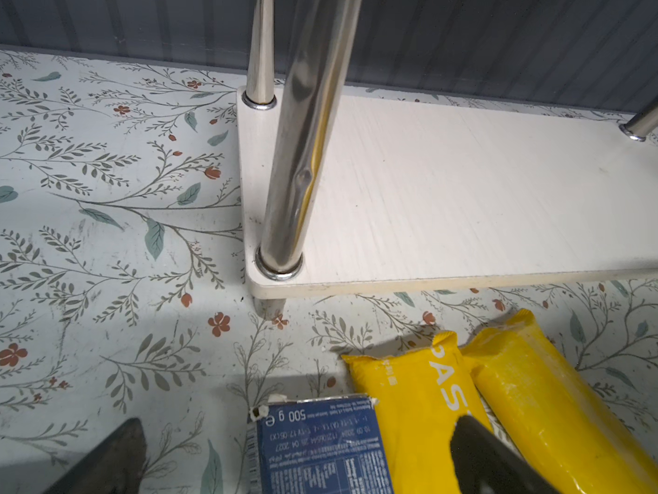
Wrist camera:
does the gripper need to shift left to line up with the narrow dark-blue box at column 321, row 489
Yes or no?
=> No
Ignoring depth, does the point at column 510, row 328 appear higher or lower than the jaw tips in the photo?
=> Higher
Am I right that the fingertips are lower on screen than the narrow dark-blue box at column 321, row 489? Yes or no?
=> No
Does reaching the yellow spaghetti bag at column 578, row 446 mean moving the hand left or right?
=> Right
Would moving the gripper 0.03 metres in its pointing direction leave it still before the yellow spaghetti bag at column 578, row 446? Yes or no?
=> Yes
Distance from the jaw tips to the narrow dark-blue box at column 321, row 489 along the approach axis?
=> 30 millimetres
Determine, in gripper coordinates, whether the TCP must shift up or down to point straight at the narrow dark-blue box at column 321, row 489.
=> Down
